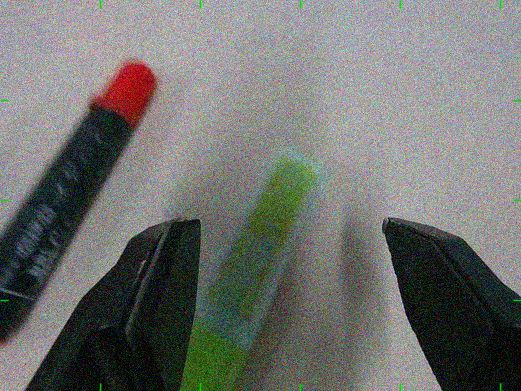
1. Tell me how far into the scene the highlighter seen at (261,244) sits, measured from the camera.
4.7 inches
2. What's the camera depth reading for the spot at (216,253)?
4.6 inches
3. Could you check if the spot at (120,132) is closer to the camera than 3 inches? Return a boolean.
false
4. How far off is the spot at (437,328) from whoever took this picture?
2.8 inches
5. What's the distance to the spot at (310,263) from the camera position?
4.7 inches
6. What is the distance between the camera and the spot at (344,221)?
5.1 inches
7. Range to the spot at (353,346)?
4.2 inches
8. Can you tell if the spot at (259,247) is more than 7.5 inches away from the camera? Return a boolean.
false
